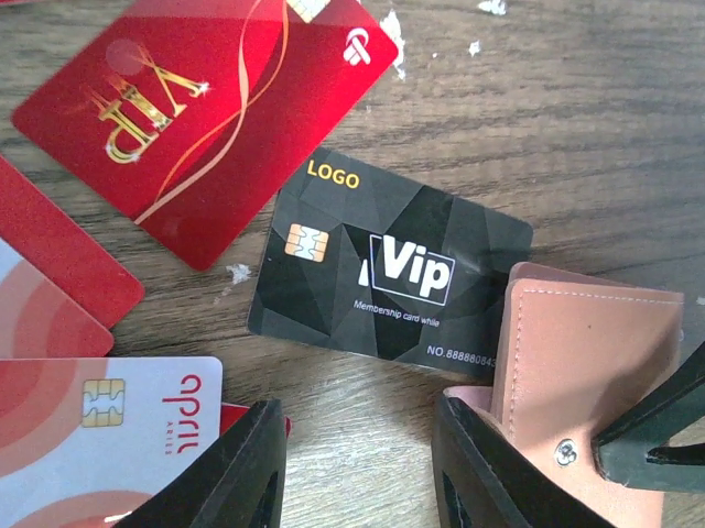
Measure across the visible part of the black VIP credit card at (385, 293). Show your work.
Physical span: about 5.3 cm
Edges: (371, 355), (413, 182)
Span in pixels = sqrt((413 - 371)^2 + (355 - 182)^2) = 178 px
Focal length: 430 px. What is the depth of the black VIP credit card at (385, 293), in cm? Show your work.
Depth = focal length * physical span / span in pixels = 430 * 5.3 / 178 = 12.8 cm
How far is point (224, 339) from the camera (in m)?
0.113
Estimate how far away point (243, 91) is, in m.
0.111
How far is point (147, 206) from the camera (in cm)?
10.4
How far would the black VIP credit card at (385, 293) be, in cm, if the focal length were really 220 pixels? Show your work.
Depth = focal length * physical span / span in pixels = 220 * 5.3 / 178 = 6.6 cm
